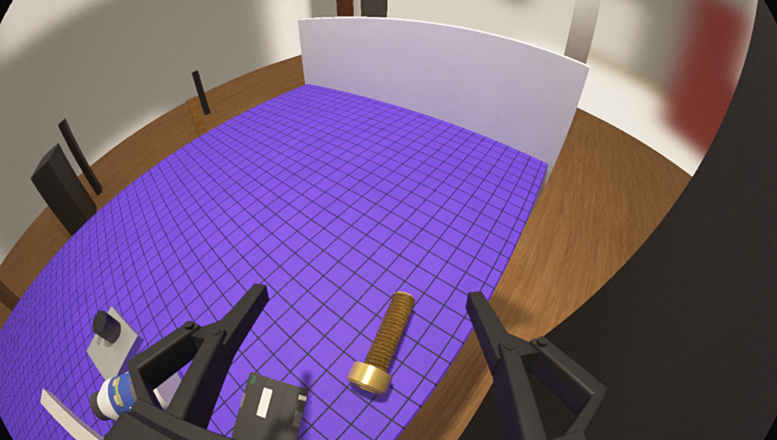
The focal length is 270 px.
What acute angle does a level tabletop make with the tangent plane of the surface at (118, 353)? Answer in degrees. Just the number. 0
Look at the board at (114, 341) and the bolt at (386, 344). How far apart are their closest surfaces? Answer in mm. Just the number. 228
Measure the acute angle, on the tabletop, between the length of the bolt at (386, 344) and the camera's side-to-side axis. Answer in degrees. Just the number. 68
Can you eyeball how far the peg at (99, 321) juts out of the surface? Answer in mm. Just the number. 25
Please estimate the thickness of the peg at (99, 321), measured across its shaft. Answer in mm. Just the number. 29
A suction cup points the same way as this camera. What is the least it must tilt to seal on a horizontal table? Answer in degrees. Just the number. 43
